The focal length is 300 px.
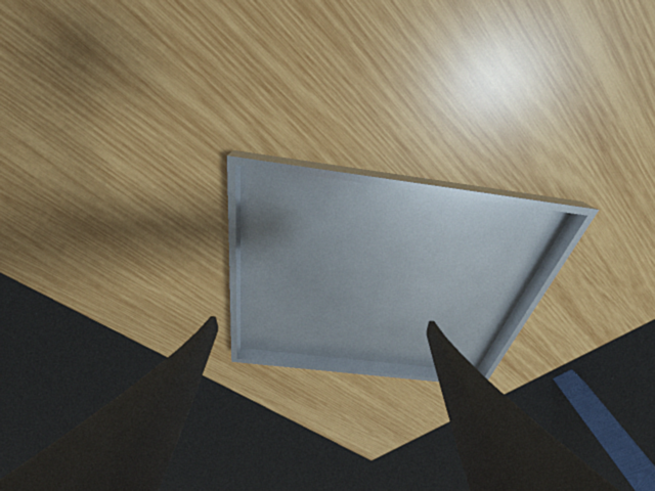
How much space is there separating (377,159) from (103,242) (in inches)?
9.43

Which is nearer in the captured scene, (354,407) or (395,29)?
(395,29)

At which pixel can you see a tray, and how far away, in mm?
(384, 265), 264 mm

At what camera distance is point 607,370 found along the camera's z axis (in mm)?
1744

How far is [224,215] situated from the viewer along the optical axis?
9.57 inches

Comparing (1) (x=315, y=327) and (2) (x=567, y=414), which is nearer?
(1) (x=315, y=327)

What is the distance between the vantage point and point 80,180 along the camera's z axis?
0.750 ft

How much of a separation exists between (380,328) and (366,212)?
0.130 m

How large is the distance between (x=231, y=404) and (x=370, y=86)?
7.063 feet

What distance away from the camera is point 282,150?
217 millimetres

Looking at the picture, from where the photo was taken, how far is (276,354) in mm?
316

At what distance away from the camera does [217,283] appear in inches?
10.94

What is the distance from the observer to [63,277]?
10.81 inches

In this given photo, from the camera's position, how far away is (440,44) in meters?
0.185

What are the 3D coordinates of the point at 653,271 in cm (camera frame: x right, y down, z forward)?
(29.6, 2.4, 27.0)

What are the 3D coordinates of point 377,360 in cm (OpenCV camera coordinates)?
(5.4, 12.6, 32.6)

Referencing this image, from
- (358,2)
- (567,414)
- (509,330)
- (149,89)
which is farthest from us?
(567,414)

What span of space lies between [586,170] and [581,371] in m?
2.155
